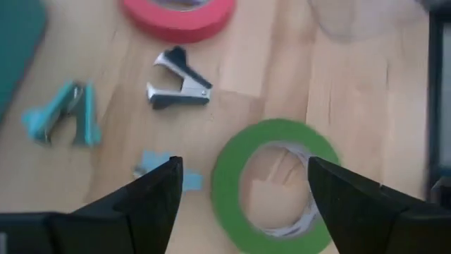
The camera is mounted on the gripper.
Q1. Name the side of the roll at (271,185) where the dark stapler remover at (187,69) is, left or right.
A1. left

Q2. If the dark stapler remover at (187,69) should be pushed away from the roll at (271,185), do the fingers go on its right or left side in the camera image?
A2. right

